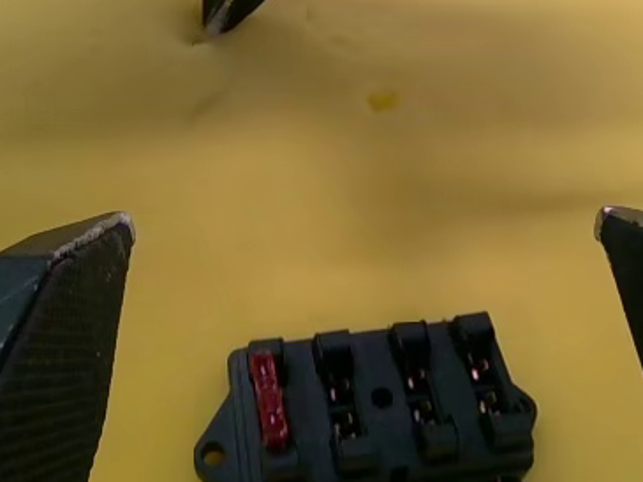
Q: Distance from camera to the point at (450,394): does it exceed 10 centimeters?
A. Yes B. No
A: A.
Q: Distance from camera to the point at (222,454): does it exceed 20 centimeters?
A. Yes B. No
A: B.
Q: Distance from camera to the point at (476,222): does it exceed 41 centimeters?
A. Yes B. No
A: B.
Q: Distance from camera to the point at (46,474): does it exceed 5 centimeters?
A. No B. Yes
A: B.
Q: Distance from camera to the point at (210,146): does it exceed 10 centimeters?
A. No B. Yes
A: B.
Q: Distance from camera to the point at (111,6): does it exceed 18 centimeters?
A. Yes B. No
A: A.
